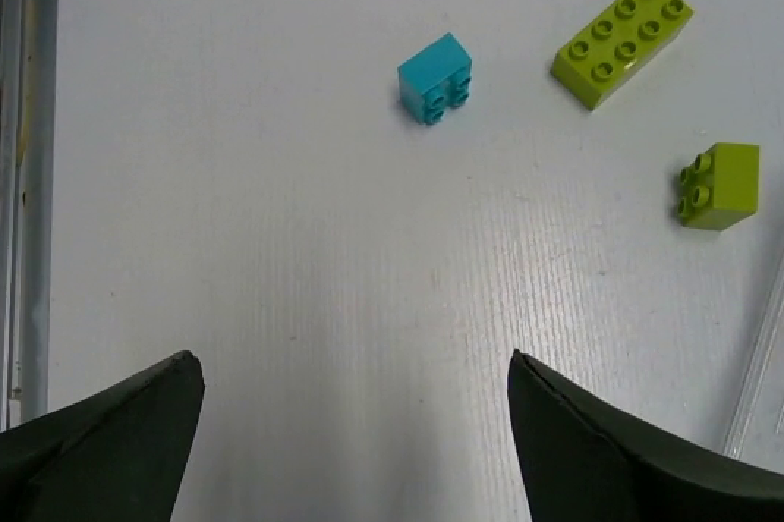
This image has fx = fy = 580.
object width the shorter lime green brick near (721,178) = 0.034 metres.
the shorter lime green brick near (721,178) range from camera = 0.256 metres.
